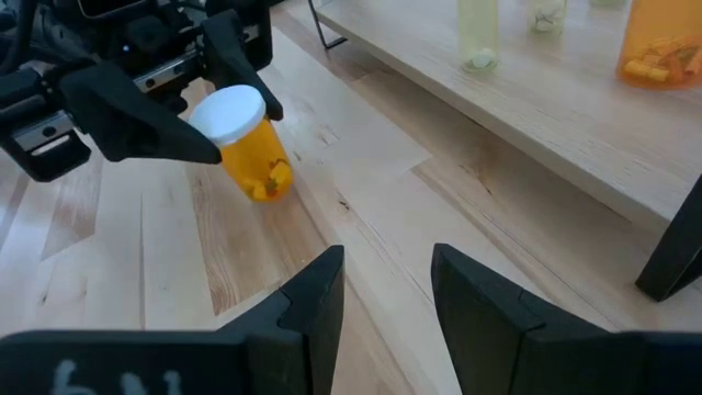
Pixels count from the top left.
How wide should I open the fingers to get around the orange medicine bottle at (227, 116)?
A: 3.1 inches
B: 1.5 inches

B

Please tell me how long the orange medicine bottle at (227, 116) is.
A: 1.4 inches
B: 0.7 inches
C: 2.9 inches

C

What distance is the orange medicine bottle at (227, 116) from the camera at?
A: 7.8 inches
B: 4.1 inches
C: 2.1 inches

A

